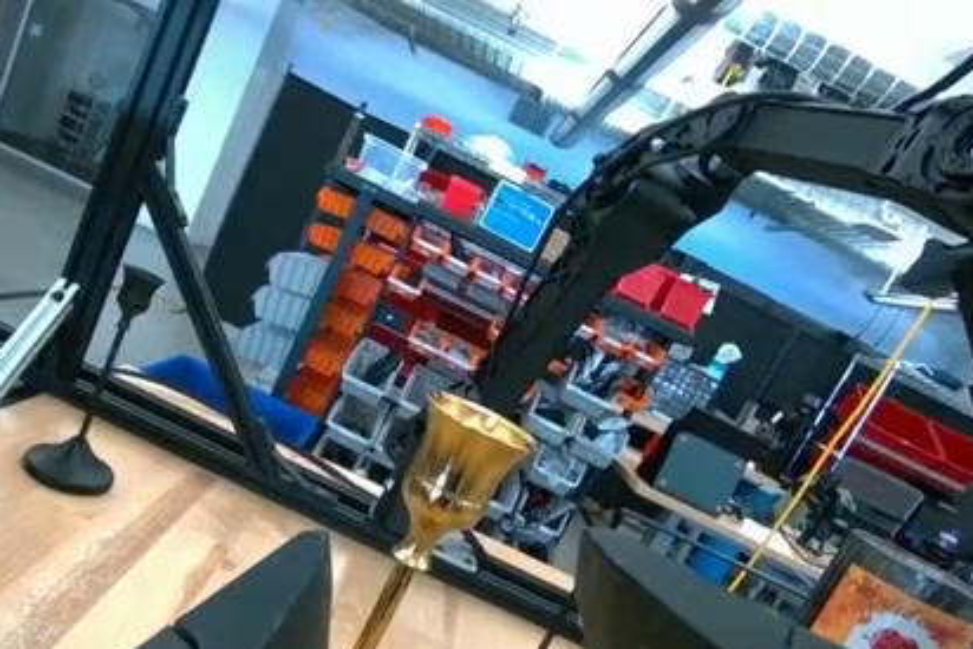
lateral gap to the gold holder at <468, 456>: 0.5 in to the right
the gold holder at <468, 456> z distance from camera: 7.9 in
